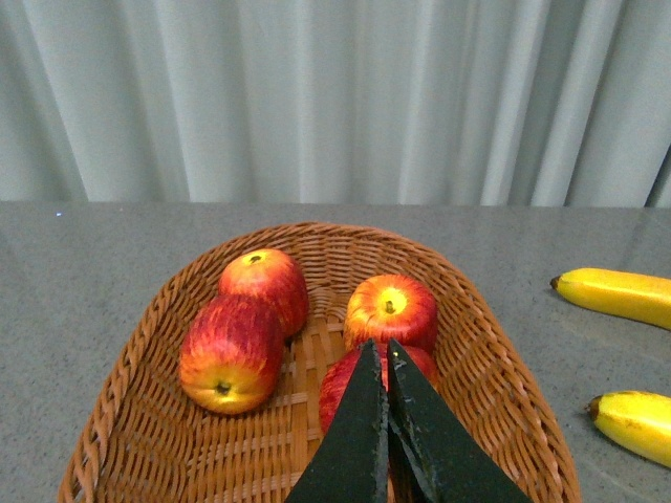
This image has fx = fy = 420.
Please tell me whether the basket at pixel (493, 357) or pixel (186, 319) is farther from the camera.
pixel (186, 319)

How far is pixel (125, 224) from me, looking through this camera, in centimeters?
approximately 55.0 cm

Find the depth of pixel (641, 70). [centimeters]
approximately 50.0 cm

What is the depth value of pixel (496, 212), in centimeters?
approximately 58.3 cm

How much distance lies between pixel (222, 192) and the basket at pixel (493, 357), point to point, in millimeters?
approximately 466 mm

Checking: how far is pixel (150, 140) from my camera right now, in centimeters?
approximately 60.2 cm

